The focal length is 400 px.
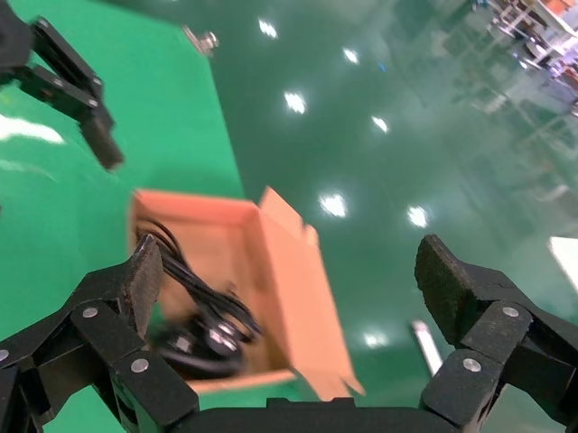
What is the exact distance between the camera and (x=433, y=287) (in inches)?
5.41

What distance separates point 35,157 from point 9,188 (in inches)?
2.34

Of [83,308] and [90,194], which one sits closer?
[83,308]

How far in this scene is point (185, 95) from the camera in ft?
2.336

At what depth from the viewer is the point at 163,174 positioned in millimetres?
584

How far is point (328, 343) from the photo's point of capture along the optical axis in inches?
23.87

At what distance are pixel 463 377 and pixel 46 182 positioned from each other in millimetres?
528

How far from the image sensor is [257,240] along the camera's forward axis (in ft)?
1.850

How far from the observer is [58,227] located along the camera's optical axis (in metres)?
0.452

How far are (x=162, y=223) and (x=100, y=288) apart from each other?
17.48 inches

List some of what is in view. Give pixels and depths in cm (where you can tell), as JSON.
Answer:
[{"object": "box", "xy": [224, 236], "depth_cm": 57.8}, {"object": "cord", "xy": [210, 297]}]

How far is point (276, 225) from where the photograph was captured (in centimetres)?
60.0

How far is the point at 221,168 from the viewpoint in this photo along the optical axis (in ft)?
2.156

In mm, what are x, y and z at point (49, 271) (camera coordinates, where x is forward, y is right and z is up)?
(419, -268, -62)

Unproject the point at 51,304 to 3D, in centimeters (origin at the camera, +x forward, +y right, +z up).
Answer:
(40.3, -25.5, -9.5)

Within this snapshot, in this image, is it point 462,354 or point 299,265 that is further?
point 299,265

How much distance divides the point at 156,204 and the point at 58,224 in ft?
0.404

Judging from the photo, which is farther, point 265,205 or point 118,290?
point 265,205
